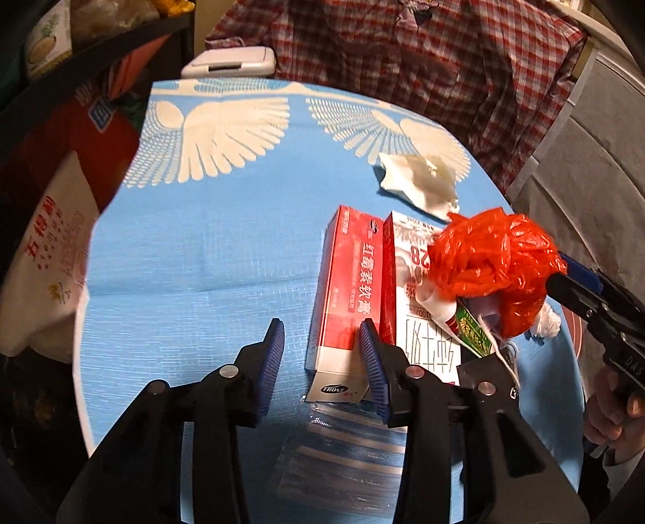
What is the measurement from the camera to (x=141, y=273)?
0.13m

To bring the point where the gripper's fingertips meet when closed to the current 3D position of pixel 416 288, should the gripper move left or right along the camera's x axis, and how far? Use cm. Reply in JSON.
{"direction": "right", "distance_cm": 5.2}

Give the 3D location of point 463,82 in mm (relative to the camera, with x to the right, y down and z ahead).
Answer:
(338, -434, 405)

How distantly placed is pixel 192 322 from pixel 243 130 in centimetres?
20.9

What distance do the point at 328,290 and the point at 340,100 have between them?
0.29 metres

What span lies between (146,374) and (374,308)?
0.14m

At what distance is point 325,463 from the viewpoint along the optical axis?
10.5 cm

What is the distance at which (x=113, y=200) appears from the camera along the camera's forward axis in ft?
0.51

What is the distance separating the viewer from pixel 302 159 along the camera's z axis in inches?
9.17

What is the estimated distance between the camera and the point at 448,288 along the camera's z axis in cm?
10.9

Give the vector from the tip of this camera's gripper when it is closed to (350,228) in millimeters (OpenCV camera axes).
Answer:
(18, -56, 24)

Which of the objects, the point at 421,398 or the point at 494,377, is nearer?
the point at 421,398

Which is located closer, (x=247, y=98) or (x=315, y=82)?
(x=247, y=98)

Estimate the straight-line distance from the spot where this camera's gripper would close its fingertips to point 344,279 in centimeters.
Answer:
3.0

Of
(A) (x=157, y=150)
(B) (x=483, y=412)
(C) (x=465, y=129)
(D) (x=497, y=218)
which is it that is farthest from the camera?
(C) (x=465, y=129)

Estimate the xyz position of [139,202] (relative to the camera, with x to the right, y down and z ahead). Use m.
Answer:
(-0.153, -0.050, 0.161)

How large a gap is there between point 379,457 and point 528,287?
0.14 metres

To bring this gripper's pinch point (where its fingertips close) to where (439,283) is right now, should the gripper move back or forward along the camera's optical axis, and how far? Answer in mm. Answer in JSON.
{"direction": "back", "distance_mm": 20}

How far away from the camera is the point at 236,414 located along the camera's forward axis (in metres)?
0.06

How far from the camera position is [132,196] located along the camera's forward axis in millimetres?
163

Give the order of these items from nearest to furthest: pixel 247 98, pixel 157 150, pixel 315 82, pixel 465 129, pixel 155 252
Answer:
pixel 155 252
pixel 157 150
pixel 247 98
pixel 465 129
pixel 315 82

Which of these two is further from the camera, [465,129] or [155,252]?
[465,129]

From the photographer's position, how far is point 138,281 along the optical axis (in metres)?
0.13

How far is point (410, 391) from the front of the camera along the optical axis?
0.07 metres

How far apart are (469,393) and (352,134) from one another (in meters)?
0.30

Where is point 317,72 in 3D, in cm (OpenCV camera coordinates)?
(-1.4, -52.9, 54.3)

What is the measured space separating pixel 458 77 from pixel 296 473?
720mm
